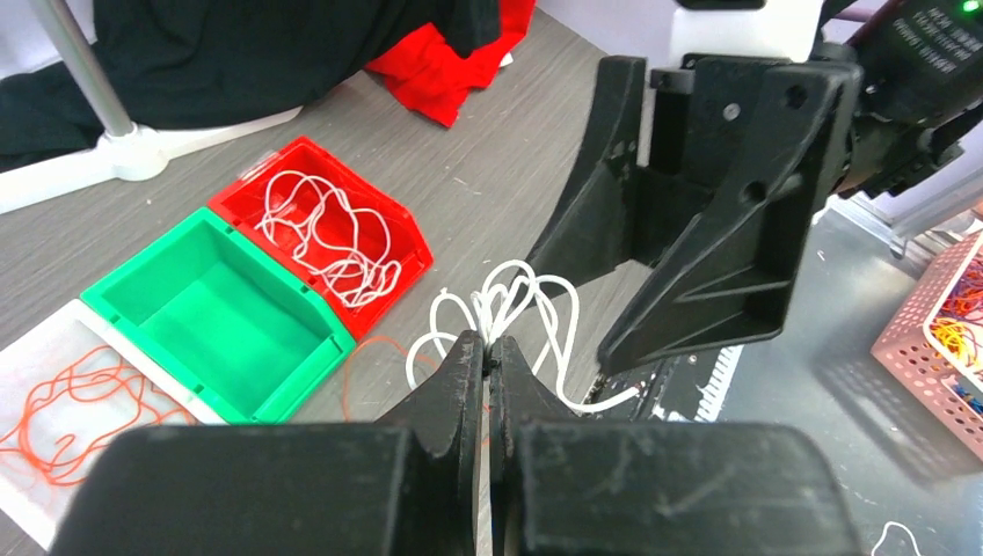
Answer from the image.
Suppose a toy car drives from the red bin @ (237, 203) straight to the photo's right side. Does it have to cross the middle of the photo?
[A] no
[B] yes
[B]

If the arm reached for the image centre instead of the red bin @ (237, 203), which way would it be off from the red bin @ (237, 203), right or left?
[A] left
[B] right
[B]

